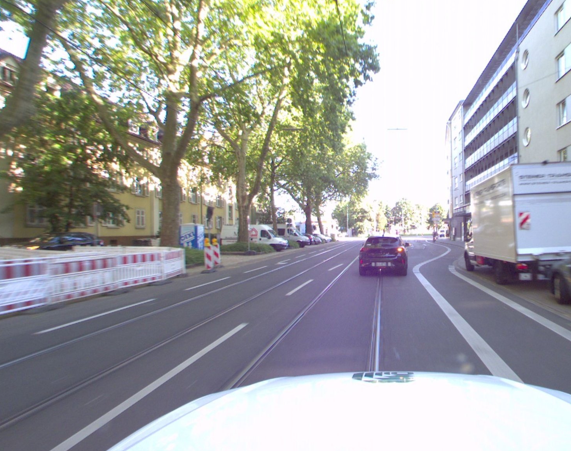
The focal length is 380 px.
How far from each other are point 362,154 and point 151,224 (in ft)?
92.0

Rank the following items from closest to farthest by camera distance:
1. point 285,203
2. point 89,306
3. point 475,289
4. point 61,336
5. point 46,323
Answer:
point 61,336, point 46,323, point 475,289, point 89,306, point 285,203

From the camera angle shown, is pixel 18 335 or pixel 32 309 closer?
pixel 18 335

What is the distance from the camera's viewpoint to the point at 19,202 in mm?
25915

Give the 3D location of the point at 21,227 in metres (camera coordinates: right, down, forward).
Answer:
(-15.68, 0.14, 28.34)

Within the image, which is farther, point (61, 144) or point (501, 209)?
point (61, 144)

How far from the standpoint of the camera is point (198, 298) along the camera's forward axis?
974 centimetres

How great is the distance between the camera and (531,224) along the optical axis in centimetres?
755

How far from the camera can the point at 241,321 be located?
276 inches

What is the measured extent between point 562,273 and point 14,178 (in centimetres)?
2716

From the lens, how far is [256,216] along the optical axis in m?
68.6

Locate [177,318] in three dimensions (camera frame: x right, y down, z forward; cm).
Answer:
(-182, 168, 754)

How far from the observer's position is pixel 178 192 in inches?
845

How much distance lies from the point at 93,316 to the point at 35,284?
12.9ft

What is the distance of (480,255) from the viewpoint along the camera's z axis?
11609 mm

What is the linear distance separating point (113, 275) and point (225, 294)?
3556 millimetres

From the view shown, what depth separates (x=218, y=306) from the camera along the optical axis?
857cm

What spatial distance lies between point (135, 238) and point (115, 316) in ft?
105

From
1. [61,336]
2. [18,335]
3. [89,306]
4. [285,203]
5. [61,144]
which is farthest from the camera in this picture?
[285,203]

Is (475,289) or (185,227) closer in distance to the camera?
(475,289)

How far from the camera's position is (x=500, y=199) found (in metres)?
9.04

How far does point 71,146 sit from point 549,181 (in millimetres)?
27790

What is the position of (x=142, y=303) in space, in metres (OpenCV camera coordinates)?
(-3.05, 1.75, 9.64)
